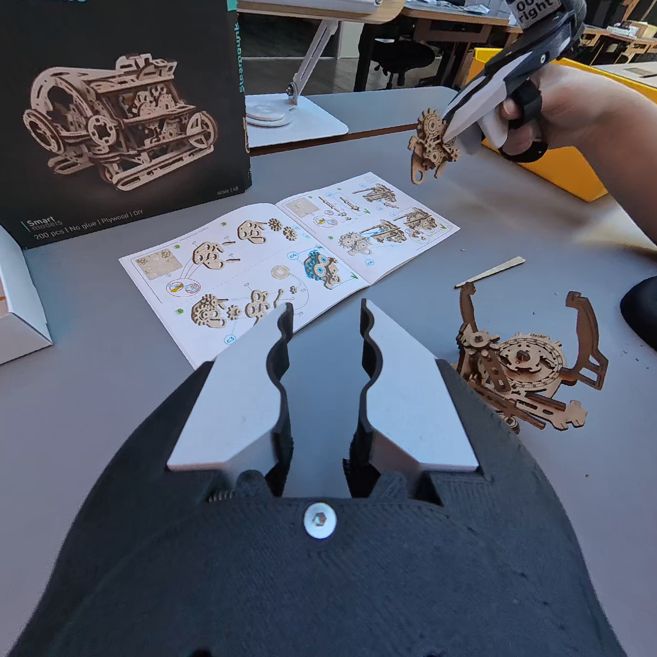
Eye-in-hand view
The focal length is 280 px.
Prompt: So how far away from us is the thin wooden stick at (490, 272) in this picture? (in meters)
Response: About 0.272 meters.

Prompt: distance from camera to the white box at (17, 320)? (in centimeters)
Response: About 15.0 centimeters.

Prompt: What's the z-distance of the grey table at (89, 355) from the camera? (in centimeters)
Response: About 17.2 centimeters.

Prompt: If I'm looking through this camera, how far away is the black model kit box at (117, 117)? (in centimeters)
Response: About 19.3 centimeters.

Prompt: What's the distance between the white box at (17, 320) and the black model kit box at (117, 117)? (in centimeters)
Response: About 15.1 centimeters.

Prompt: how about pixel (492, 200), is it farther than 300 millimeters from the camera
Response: Yes.

